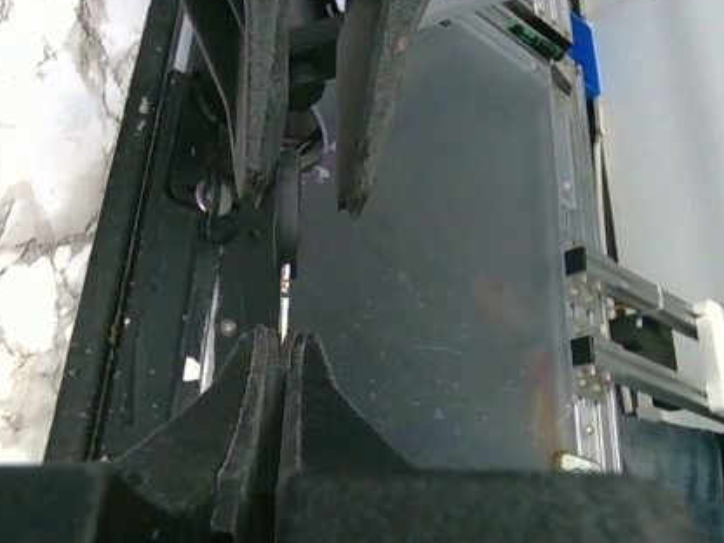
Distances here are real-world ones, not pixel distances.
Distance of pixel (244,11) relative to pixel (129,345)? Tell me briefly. From pixel (129,345) to pixel (244,11) it is 32.1 cm.
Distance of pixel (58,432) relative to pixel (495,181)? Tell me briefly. From pixel (495,181) to pixel (58,432) it is 53.5 cm.
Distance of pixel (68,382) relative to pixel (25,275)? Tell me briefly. From pixel (25,275) to pixel (68,382) it is 7.0 cm.
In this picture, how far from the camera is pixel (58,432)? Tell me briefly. The camera sees pixel (58,432) at a depth of 39.0 cm.
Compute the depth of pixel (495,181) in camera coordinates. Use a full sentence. Relative to the camera, pixel (495,181) sits at a depth of 76.8 cm.
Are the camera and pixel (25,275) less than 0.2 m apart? no
